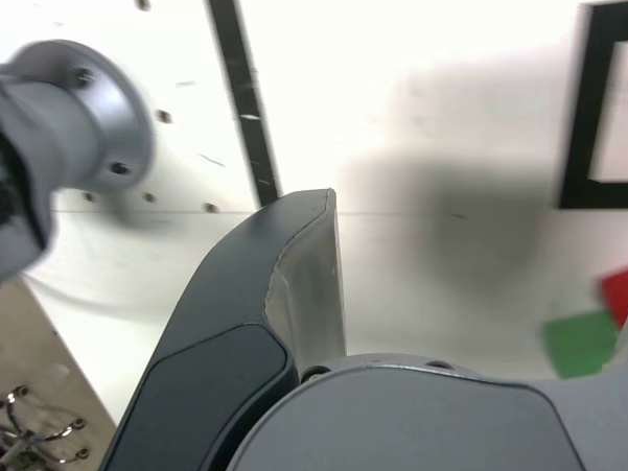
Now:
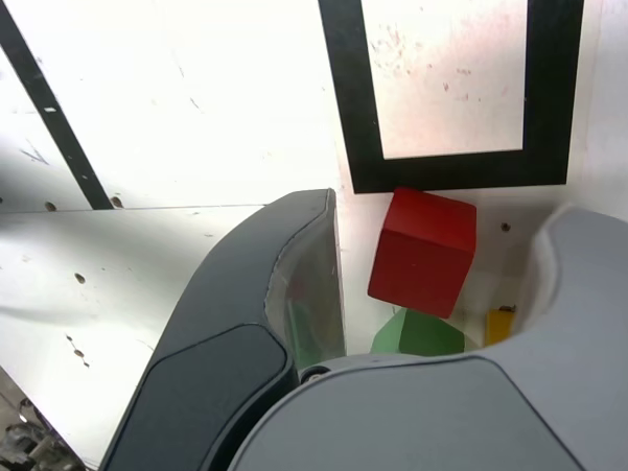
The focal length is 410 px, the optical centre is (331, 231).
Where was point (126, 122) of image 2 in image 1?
[335, 134]
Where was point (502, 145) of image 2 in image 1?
out of view
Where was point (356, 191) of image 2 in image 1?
[561, 207]
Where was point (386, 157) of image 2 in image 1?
[597, 179]
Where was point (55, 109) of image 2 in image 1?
[258, 117]
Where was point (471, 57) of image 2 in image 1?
out of view
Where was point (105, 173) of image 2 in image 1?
[289, 179]
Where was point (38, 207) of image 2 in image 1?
[194, 207]
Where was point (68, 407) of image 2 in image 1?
hidden
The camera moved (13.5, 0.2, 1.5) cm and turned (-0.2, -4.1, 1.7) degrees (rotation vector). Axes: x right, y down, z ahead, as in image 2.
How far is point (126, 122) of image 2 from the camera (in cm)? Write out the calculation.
In image 1: (335, 134)
Lens distortion: small
Corrected for the turn = (335, 134) rotated by (0.2, 4.1, -1.7) degrees = (362, 132)
Parallax in x = 362 - 126 = 236 px
Pixels from centre = 362 - 331 = 31 px
Depth = (focal length * move right - pixels from centre * move ahead) / parallax = (410 * 13.5 - 31 * 1.5) / 236 = (5535 - 46.5) / 236 = 5488.5 / 236 = 23.3 cm
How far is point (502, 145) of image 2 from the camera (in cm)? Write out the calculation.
In image 1: out of view, so can't triangulate
Depth by eye ≈ 17.8 cm
